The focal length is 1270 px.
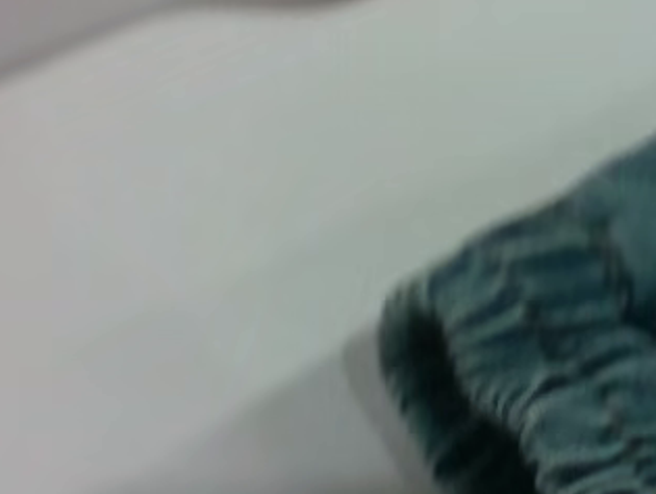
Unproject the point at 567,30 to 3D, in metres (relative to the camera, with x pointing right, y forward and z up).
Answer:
(0.068, 0.356, 0.061)

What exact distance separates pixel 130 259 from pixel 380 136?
73mm

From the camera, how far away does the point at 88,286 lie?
32.2 centimetres

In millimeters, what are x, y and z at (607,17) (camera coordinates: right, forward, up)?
(79, 357, 65)

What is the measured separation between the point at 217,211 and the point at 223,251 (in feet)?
0.041

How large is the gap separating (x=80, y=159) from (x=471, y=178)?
104 mm

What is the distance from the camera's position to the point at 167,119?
0.350 m

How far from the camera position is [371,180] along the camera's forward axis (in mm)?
333

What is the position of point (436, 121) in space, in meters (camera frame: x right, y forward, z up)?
(0.029, 0.342, 0.034)

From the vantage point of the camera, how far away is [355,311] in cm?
31.1

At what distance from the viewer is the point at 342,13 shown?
369mm

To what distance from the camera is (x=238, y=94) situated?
353 millimetres

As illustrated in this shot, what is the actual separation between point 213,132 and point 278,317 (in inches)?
2.44

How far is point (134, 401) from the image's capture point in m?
0.303

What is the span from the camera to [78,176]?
1.121 feet

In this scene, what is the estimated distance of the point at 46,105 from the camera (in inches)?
14.04

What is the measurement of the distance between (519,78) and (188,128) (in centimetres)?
9.1

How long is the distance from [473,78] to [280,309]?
0.089 m
